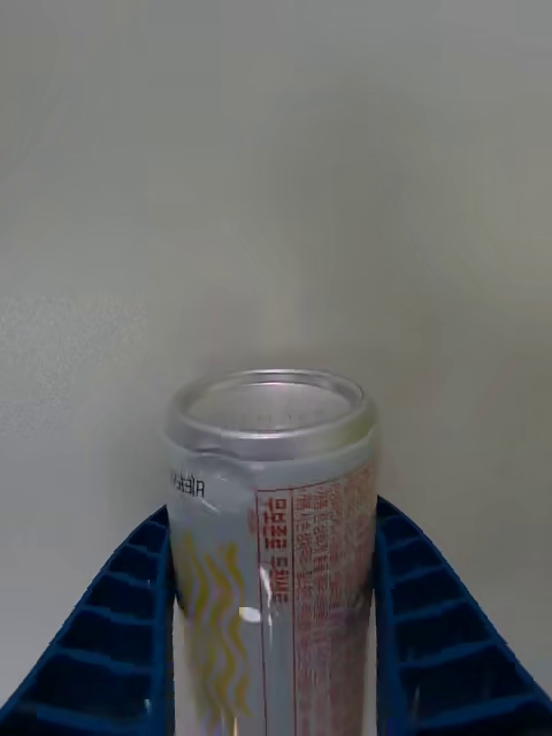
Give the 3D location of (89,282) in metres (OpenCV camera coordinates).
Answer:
(-0.051, -0.024, 0.124)

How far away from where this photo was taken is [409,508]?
0.536 feet

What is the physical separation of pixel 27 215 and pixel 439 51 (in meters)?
0.124

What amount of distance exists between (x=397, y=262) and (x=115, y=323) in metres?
0.087

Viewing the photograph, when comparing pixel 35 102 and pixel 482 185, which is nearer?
pixel 35 102

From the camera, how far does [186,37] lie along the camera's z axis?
0.115 m

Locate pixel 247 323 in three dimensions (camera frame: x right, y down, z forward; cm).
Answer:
(-0.8, -1.4, 13.6)

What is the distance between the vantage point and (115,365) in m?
0.131

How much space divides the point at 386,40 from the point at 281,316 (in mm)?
83

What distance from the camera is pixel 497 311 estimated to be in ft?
0.499

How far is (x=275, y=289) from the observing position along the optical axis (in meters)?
0.135

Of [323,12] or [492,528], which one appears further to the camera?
[492,528]

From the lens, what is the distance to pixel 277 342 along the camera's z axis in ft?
0.456

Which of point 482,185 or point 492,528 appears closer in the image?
point 482,185

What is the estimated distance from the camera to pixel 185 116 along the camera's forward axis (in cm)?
11.9

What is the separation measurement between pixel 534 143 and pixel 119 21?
0.125 m

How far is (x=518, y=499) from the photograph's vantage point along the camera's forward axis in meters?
0.173
